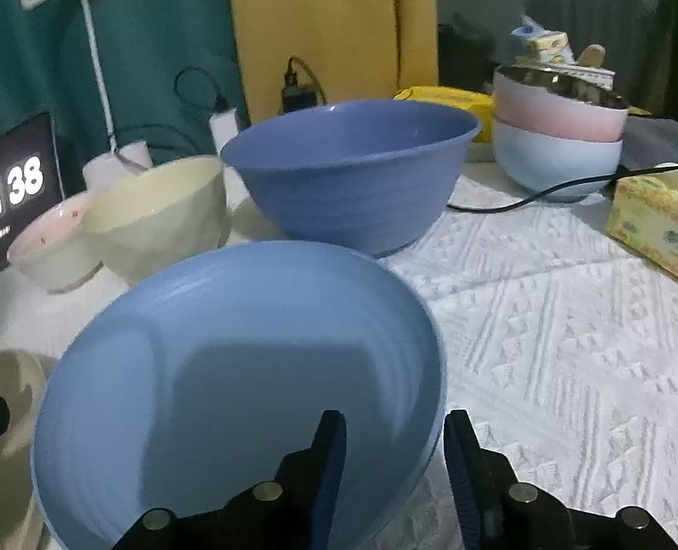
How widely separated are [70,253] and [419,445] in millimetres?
302

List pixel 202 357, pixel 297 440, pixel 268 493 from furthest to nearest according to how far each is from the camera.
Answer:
pixel 202 357, pixel 297 440, pixel 268 493

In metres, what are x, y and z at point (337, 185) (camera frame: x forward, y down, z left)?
(0.179, -0.043, 0.001)

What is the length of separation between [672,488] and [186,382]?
0.227 meters

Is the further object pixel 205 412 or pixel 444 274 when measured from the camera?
pixel 444 274

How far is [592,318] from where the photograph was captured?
17.3 centimetres

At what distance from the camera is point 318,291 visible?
7.47 inches

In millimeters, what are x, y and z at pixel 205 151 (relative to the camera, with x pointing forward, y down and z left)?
(461, -165, 177)

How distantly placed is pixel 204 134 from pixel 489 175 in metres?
0.346

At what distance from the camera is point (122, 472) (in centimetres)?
13.1

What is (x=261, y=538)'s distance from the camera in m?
0.058

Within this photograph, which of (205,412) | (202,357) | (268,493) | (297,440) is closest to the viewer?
(268,493)

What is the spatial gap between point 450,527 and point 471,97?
407 millimetres

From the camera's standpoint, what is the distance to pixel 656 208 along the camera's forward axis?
183 millimetres

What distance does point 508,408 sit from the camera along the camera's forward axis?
0.142m

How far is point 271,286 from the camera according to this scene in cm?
20.1

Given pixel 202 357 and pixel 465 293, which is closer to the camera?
pixel 202 357

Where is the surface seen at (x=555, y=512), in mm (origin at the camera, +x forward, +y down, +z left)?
(57, 48, -43)

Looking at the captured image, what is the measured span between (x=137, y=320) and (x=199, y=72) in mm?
358

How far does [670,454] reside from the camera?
0.330 feet

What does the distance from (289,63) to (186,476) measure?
0.376m

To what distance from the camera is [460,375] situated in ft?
0.530

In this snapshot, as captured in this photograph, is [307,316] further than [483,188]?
No
